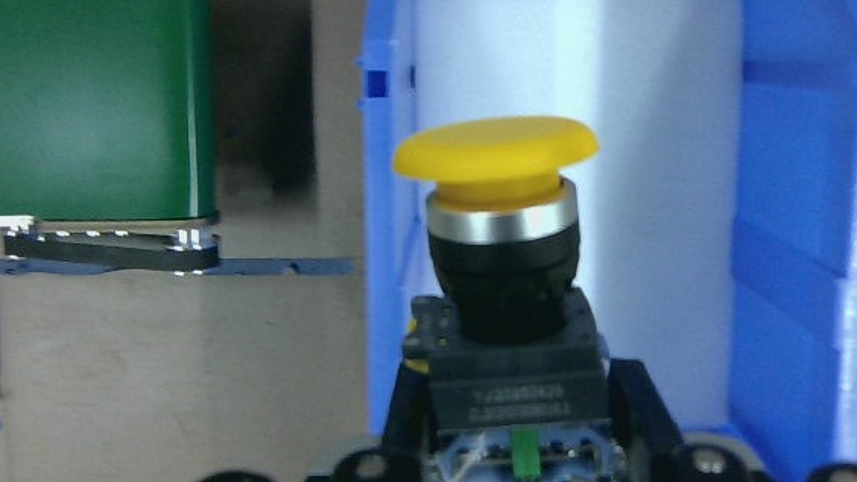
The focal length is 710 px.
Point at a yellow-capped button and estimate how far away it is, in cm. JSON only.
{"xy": [497, 163], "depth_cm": 13.5}
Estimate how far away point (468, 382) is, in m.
0.135
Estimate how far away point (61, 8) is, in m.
0.328
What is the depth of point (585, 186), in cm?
37.9
